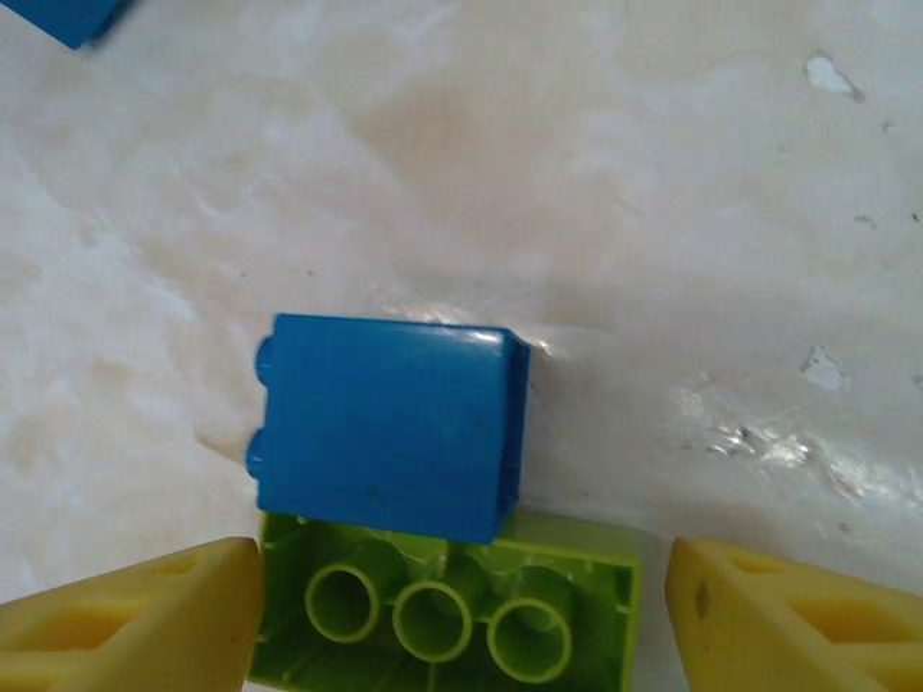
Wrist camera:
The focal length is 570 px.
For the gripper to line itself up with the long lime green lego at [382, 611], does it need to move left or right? left
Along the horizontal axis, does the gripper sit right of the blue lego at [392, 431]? yes
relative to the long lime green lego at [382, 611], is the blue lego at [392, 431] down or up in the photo up
